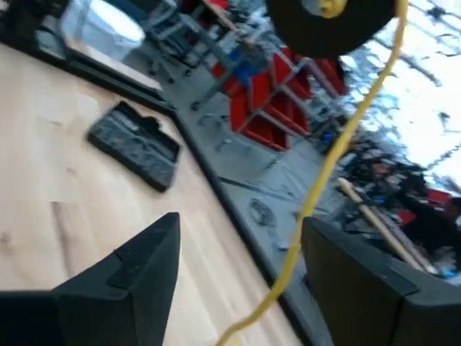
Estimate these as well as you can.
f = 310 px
(1) I'm aiming for the black disc near x=320, y=37: left or right from here? Reply in plain English.
Solution: Right, judging by the image.
(2) if the hand moves 10 centimetres straight ahead, does it still fall short of the black disc near x=320, y=37
Solution: no
(3) Looking at the wrist feed, should the fingers be moved up or down to point at the black disc near x=320, y=37? Reply in plain English.
Solution: Go up to aim at the black disc near x=320, y=37.
